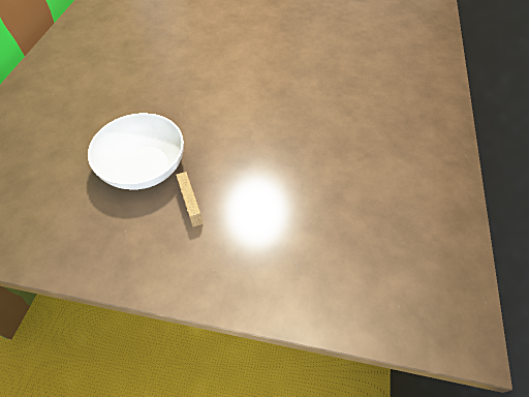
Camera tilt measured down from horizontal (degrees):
56
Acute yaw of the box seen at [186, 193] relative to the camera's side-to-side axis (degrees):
69
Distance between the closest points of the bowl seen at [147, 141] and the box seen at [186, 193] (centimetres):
0.9
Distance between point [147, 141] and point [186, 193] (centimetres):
19.7
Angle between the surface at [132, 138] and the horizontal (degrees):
44
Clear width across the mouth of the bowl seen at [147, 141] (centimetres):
17.9
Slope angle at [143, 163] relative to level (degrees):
0
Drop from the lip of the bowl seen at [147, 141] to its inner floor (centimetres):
5.9
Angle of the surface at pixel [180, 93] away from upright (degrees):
90
